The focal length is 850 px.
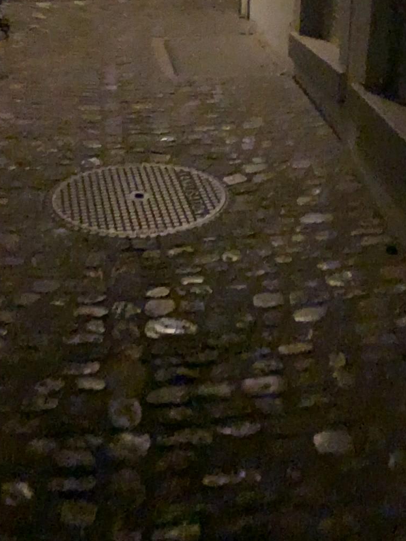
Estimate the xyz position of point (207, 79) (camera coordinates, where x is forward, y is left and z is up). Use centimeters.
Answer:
(467, -3, 106)

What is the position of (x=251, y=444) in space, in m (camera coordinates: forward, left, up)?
(1.96, -0.11, -0.40)

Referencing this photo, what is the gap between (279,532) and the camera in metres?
1.72

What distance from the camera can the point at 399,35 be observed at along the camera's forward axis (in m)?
3.11

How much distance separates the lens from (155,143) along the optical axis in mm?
3811

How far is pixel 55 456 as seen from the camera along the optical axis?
1.92 m

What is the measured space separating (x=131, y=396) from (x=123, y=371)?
0.11 m

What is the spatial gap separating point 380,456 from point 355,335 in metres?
0.51

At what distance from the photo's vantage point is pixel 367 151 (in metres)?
3.37

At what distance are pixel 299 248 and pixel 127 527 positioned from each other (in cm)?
136

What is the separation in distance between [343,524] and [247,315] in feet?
2.78

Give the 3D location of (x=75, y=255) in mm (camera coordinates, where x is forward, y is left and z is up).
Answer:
(2824, 424, 50)

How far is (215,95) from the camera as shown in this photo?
4416 millimetres

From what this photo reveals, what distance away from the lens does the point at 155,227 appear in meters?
3.04

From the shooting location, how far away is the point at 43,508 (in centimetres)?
177

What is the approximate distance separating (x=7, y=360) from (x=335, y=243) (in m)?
1.19

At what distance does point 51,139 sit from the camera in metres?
3.82
